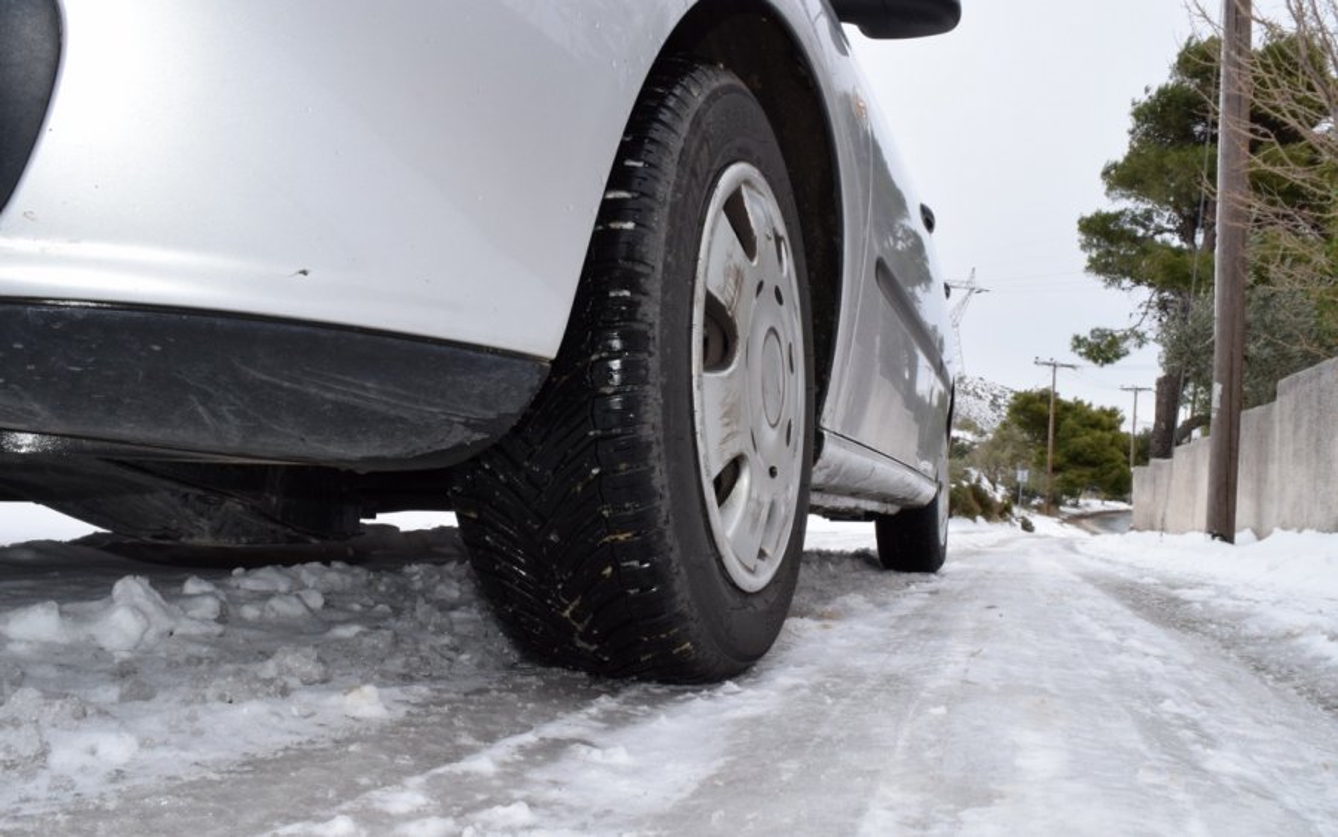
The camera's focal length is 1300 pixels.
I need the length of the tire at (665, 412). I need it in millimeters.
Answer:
525 millimetres.
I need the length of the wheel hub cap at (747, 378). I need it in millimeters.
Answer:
412 millimetres.
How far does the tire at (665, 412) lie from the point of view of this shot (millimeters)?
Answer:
1072 millimetres.
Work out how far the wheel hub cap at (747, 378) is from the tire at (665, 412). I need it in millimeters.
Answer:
196 millimetres.
